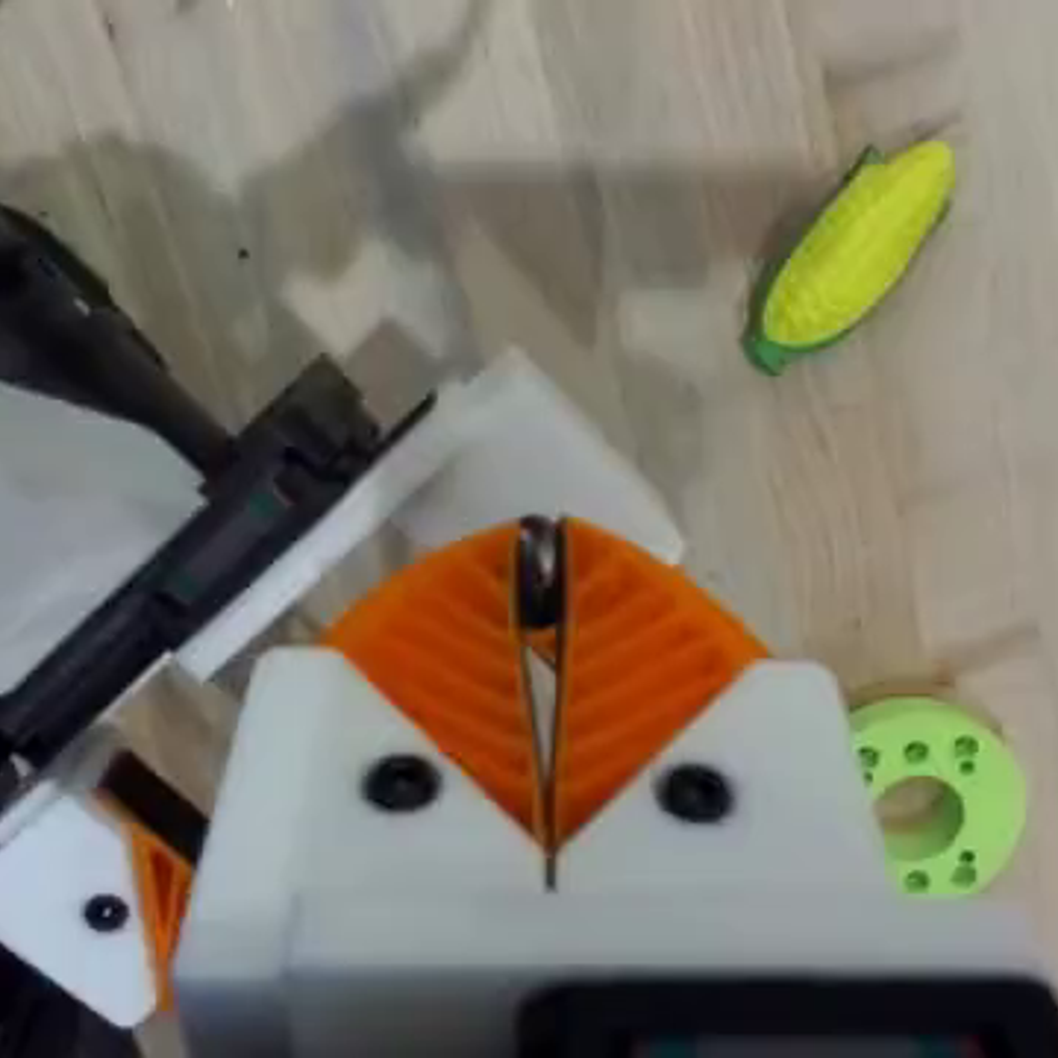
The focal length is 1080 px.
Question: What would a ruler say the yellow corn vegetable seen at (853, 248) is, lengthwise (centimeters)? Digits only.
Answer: 9.5

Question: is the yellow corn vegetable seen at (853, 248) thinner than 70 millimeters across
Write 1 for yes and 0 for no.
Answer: 1

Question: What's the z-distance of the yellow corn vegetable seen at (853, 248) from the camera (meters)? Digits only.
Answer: 0.353

